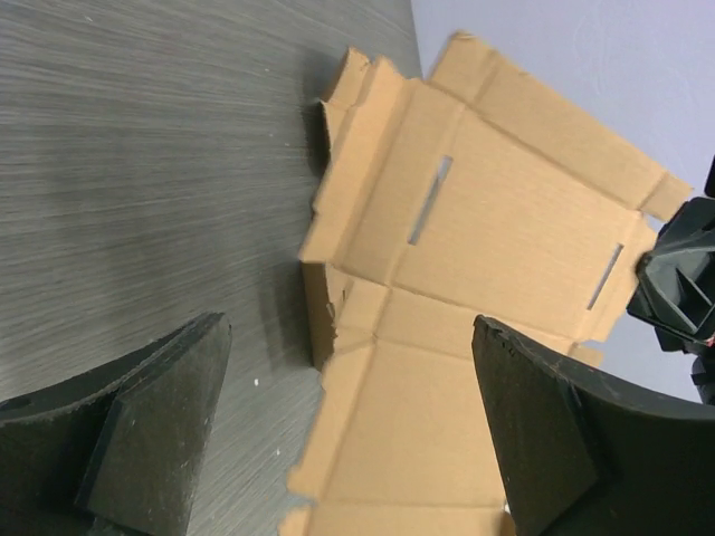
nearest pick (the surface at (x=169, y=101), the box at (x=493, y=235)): The box at (x=493, y=235).
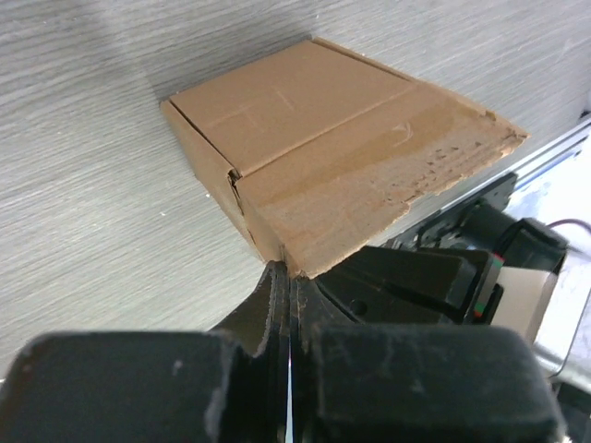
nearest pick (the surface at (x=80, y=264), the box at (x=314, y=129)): The box at (x=314, y=129).
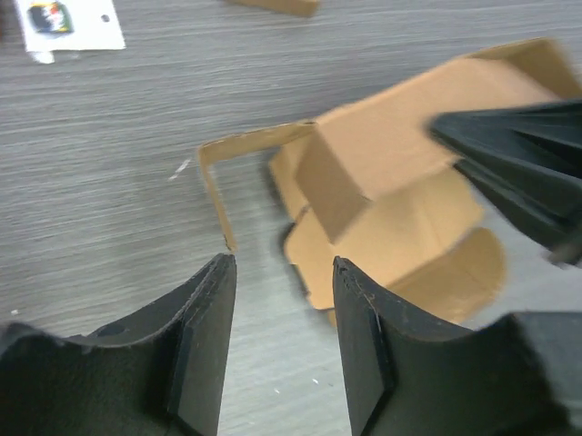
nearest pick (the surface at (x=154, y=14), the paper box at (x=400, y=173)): The paper box at (x=400, y=173).
